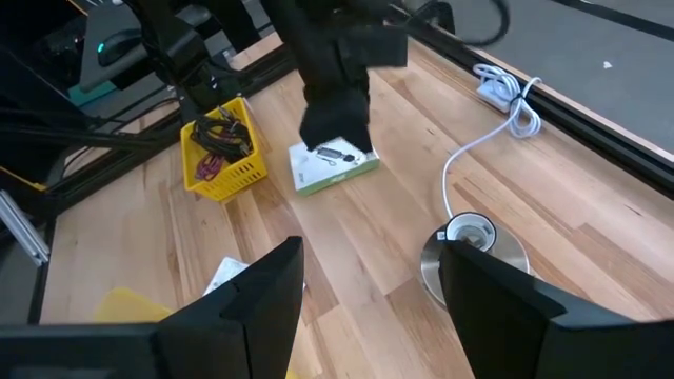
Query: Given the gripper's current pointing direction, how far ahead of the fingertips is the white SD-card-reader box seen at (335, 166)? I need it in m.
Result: 0.346 meters
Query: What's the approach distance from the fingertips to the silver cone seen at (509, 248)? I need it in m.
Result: 0.188 meters
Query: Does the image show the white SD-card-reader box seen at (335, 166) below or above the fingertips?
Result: above
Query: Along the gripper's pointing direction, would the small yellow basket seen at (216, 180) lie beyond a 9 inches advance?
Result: yes
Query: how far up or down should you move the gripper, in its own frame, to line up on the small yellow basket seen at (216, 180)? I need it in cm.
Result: down 9.7 centimeters
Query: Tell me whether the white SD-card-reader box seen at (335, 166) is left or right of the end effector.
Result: left
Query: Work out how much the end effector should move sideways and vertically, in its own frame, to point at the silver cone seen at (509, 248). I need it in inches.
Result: right 5.7 inches, then down 4.3 inches
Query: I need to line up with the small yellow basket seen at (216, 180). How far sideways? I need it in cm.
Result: left 18.9 centimeters
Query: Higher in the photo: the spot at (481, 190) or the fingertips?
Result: the spot at (481, 190)
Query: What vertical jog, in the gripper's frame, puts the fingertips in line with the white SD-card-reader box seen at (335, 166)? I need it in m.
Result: down 0.075 meters
